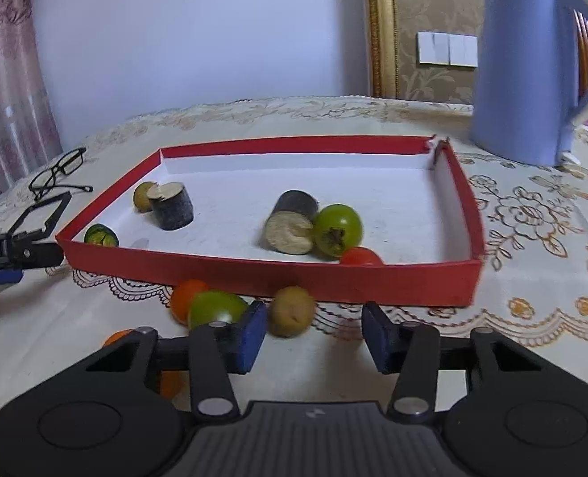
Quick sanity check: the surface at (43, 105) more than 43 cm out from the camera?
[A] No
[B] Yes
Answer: B
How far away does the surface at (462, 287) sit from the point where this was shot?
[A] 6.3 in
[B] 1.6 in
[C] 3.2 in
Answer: A
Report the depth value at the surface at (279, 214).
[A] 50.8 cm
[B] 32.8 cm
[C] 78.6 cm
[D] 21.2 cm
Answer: D
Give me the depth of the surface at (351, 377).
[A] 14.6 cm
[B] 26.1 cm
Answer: A
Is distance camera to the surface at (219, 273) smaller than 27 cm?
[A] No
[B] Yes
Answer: B
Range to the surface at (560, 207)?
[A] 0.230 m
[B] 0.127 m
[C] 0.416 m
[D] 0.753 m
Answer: A
